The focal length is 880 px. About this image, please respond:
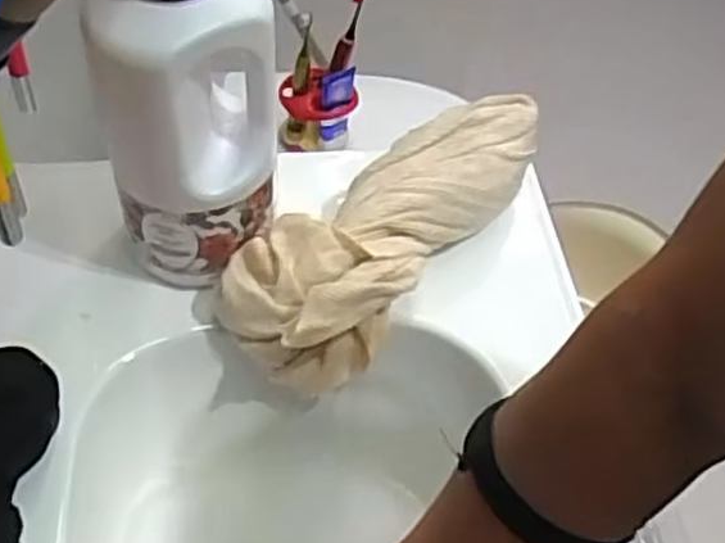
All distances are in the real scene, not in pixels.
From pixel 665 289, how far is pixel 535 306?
329 millimetres

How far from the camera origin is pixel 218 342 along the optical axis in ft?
2.218

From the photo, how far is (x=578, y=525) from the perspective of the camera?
42.8cm

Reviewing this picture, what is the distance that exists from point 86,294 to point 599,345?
433mm

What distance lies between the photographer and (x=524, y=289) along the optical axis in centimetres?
70.8

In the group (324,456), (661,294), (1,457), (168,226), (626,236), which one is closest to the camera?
(661,294)

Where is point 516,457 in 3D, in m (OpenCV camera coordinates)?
(0.071, 0.086, 0.409)

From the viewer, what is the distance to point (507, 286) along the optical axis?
0.707 m

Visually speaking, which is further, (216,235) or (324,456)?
(324,456)

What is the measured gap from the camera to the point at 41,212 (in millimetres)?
749

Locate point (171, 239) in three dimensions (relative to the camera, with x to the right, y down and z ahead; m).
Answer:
(-0.140, -0.024, 0.638)

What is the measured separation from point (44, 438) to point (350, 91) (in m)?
0.838

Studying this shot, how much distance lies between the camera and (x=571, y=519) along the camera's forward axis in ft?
1.397

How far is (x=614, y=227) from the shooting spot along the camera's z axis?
130.9 centimetres

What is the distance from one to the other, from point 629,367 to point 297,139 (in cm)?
103.2

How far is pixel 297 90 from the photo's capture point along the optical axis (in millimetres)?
1291

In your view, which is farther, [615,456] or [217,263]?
[217,263]

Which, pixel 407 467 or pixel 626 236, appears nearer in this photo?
pixel 407 467

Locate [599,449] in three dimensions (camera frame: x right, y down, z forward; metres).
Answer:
(0.107, 0.080, 0.400)

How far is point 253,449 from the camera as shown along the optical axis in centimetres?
70.0

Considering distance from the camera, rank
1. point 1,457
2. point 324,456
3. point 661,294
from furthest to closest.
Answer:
point 324,456, point 1,457, point 661,294

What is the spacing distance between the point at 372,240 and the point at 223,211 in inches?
4.35

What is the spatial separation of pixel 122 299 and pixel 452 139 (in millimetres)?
289
